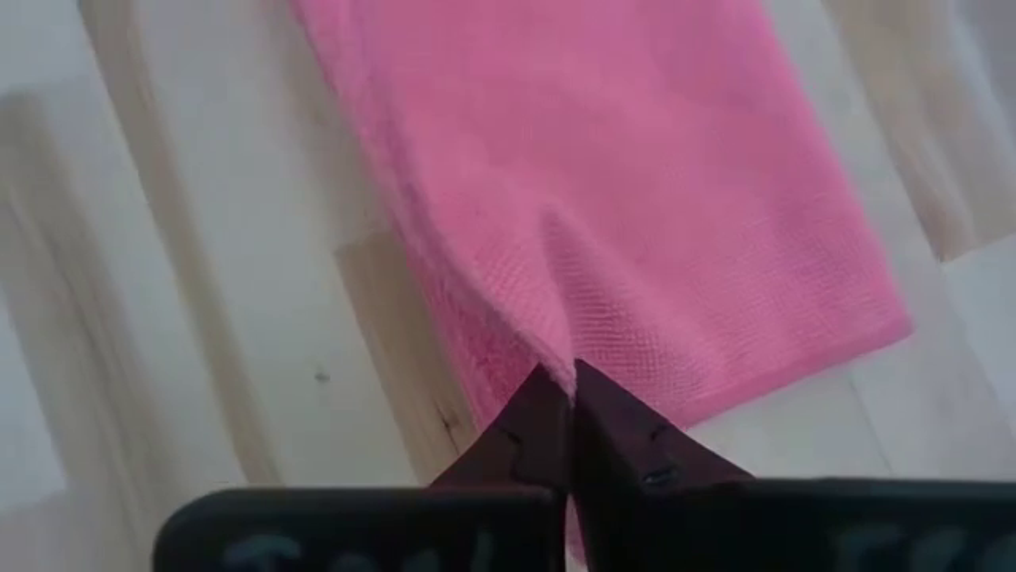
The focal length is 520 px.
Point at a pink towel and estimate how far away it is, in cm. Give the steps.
Location: (626, 212)
Endpoints: (410, 251), (794, 82)
Apparent size = √((794 − 410)² + (251 − 82)²) = 420 px
Real size ≈ 13.0 cm
Depth = focal length × real size ÷ apparent size = 520 × 13.0 ÷ 420 = 16.1 cm
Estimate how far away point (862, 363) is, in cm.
15.9
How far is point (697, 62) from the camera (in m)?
0.158
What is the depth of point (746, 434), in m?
0.154
